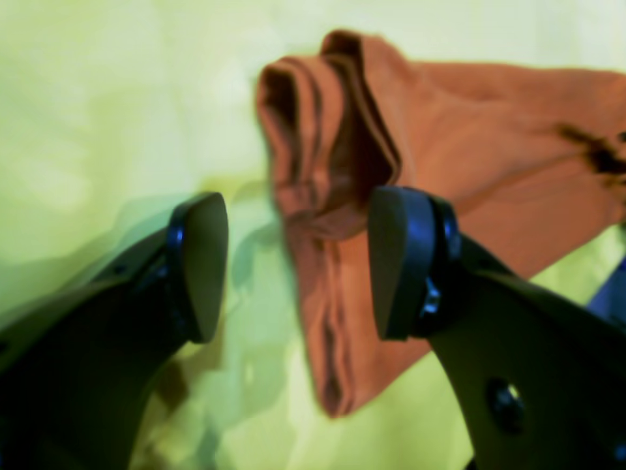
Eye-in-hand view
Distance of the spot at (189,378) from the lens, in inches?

~4.9 in

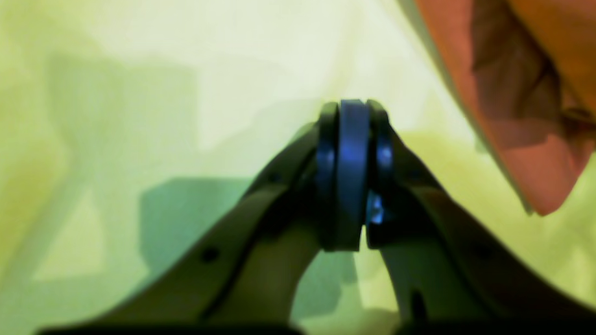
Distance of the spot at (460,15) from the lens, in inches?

~5.4 in

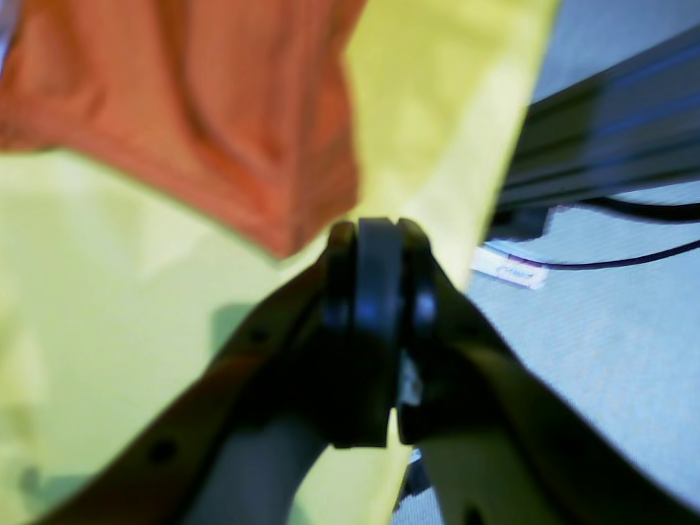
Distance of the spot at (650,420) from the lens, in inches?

~48.0 in

